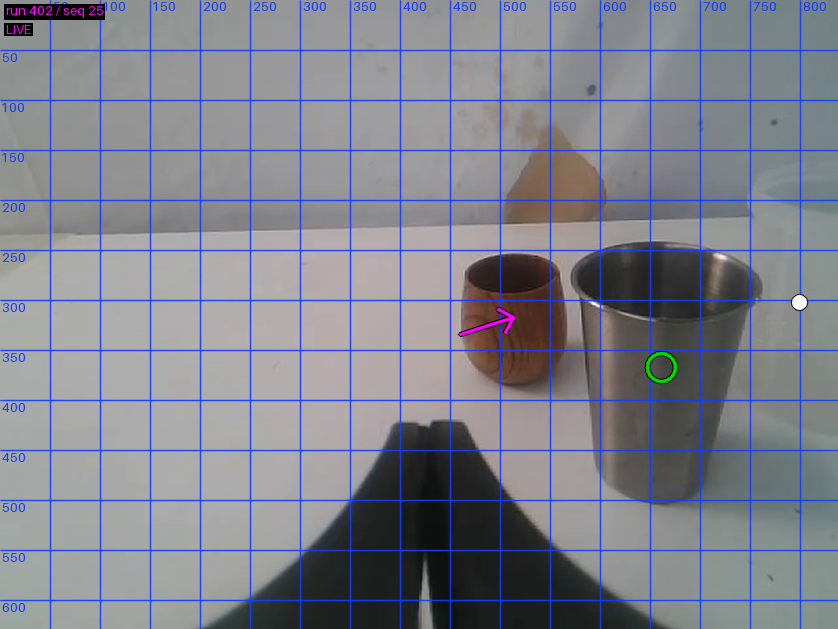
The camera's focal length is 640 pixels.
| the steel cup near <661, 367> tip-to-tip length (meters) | 0.138 |
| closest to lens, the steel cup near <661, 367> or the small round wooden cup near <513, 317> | steel cup |
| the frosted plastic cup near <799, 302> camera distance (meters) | 0.365 |
